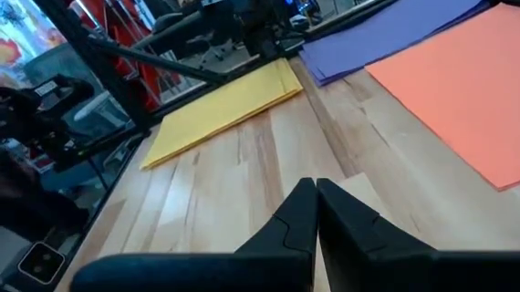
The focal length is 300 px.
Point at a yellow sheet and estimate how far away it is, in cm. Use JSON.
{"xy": [268, 85], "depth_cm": 59.3}
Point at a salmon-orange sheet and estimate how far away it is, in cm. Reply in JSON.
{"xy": [487, 81], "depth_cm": 33.5}
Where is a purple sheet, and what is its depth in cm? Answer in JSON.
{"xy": [436, 6], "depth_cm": 56.4}
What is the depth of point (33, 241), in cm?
38.7
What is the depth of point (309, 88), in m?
0.531
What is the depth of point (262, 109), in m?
0.525
